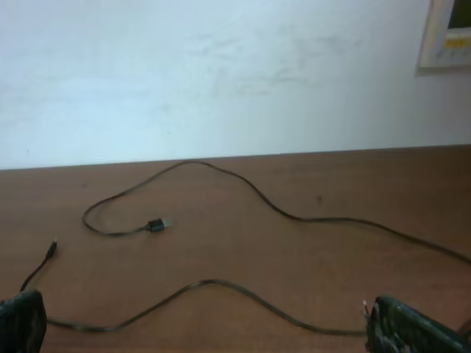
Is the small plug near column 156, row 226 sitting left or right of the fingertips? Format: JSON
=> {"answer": "left"}
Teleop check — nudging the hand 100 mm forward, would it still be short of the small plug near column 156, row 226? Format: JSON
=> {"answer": true}
